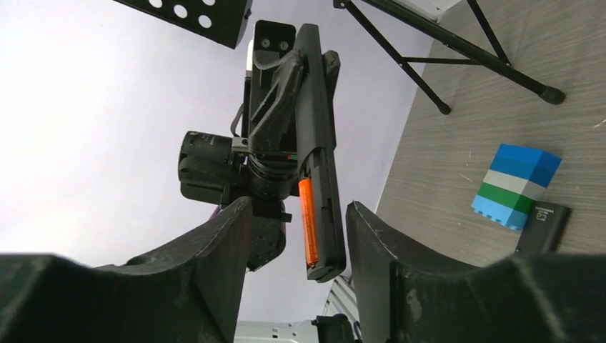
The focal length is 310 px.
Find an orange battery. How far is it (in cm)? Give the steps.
Location: (306, 194)
Edge pixels: (304, 179), (313, 265)
Size in pixels = sqrt((313 - 304)^2 + (265 - 179)^2) = 86 px
Physical size ≈ 4.0 cm
Distance = focal length * physical size / size in pixels = 310 * 4.0 / 86 = 14.4 cm
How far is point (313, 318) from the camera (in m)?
0.82
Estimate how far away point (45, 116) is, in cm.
65.0
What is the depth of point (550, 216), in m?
0.35
